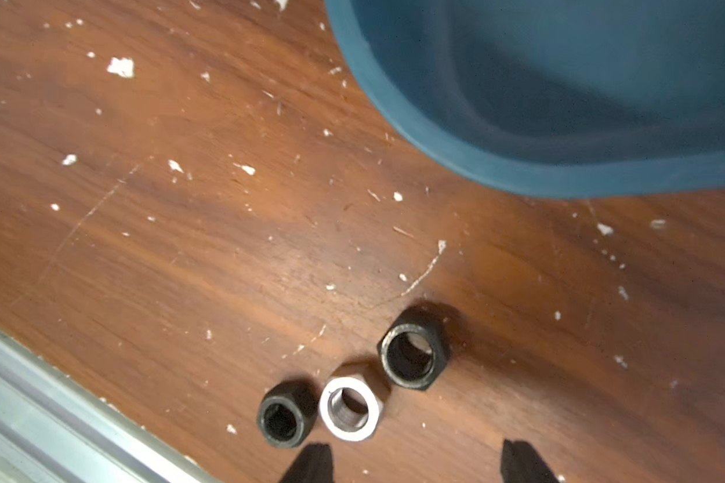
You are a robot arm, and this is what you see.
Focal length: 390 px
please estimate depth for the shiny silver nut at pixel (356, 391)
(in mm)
158
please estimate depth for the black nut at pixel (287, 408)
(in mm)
165
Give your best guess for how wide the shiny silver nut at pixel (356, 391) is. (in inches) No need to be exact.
1
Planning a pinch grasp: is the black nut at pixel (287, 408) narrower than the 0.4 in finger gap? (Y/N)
N
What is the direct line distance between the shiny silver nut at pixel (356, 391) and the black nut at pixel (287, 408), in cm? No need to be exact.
3
